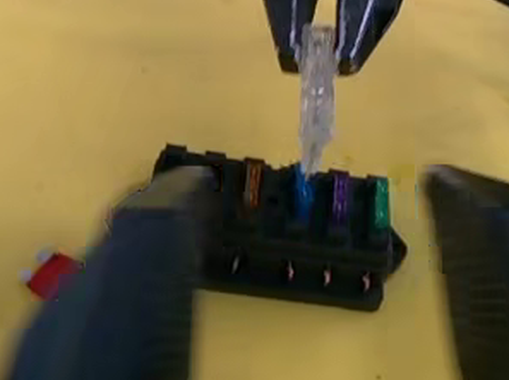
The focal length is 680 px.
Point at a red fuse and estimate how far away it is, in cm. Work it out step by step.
Location: (38, 281)
Edge pixels: (32, 289), (63, 256)
Size in pixels = √((63 − 32)² + (289 − 256)²) = 45 px
True size ≈ 1.6 cm
Depth = focal length × true size / size in pixels = 680 × 1.6 / 45 = 24.2 cm
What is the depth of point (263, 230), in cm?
23.9
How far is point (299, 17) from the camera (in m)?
0.092
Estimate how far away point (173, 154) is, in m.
0.253
